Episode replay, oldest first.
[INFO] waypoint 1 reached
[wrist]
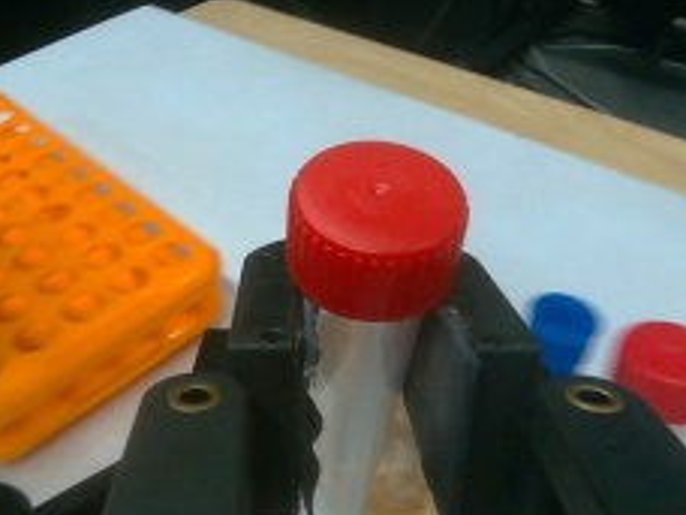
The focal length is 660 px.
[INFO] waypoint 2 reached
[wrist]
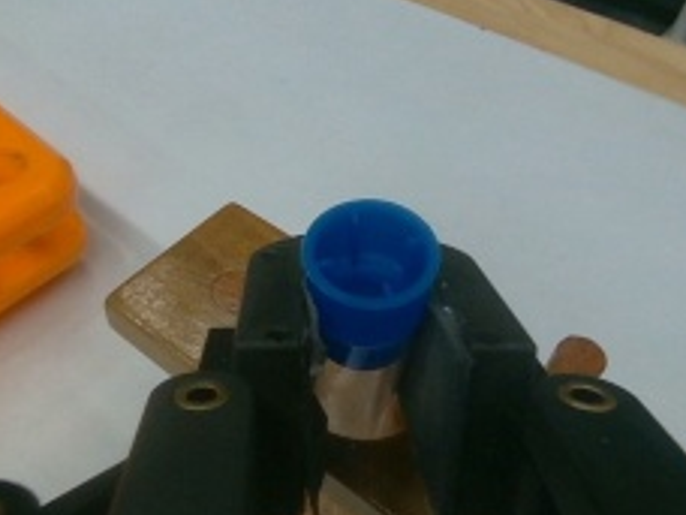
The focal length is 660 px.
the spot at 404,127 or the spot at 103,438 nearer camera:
the spot at 103,438
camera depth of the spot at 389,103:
30.6 cm
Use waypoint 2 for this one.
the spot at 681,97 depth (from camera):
36.1 cm
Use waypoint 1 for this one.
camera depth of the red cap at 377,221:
7.5 cm
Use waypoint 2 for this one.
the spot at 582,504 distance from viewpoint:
5.9 cm
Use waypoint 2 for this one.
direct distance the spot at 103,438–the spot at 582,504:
16.1 cm
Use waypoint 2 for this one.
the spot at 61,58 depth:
31.4 cm
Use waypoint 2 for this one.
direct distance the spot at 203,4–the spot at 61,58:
8.6 cm
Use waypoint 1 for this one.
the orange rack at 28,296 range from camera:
26.6 cm
